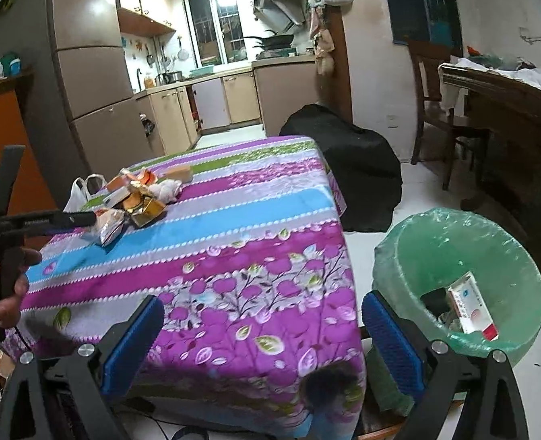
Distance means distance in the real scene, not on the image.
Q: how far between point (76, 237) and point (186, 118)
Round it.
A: 2.4 metres
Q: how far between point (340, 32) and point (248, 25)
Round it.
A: 2.4 metres
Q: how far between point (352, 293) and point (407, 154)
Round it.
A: 1.8 metres
